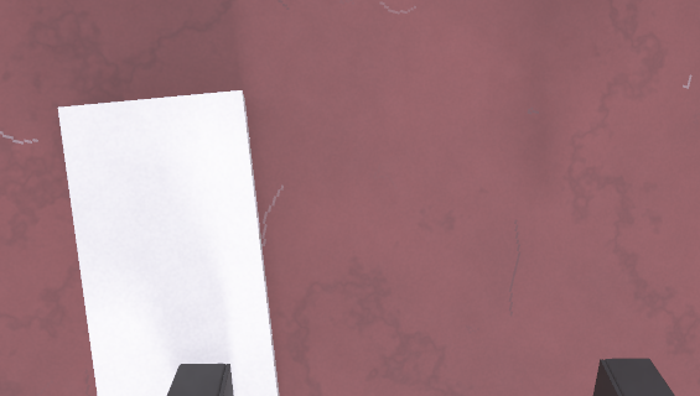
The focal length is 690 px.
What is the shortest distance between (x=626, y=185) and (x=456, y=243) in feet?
0.16

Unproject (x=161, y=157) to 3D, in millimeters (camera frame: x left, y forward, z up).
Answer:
(38, 141, 8)

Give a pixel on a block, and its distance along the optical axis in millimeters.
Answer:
(171, 266), 143 millimeters

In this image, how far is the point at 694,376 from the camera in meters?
0.19

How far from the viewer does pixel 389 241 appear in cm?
17.5

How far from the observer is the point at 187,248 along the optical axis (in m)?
0.14

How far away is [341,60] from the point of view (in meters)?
0.17

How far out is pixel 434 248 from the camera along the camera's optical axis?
0.578 feet

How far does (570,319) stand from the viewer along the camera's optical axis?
182 millimetres

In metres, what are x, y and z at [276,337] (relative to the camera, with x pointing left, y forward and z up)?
(0.018, 0.173, -0.035)

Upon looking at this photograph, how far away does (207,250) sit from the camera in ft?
0.47

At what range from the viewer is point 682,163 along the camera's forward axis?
0.18 metres

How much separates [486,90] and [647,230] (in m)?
0.06
